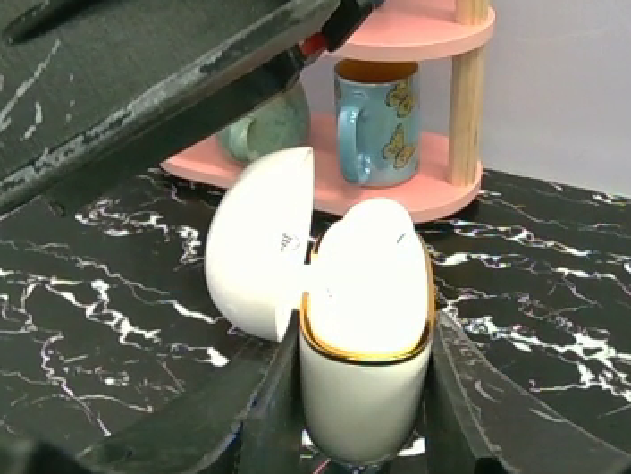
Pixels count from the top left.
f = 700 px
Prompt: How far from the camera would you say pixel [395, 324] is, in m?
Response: 0.11 meters

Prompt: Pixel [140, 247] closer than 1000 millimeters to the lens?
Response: Yes

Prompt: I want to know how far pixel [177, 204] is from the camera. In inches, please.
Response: 31 inches

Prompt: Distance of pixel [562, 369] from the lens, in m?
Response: 0.53 meters

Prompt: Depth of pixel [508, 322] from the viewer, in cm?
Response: 58 centimeters

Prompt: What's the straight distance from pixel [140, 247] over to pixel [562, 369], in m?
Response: 0.42 meters

